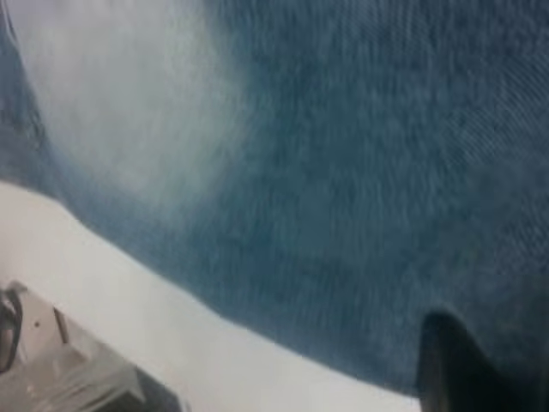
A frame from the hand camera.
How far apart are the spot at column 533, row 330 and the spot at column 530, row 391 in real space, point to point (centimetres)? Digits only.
1.3
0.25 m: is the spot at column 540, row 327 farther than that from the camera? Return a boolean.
false
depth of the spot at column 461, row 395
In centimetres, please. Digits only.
8.9
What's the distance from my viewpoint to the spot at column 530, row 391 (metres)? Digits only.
0.105
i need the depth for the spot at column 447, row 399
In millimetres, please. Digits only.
89
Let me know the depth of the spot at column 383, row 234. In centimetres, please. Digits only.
11.8
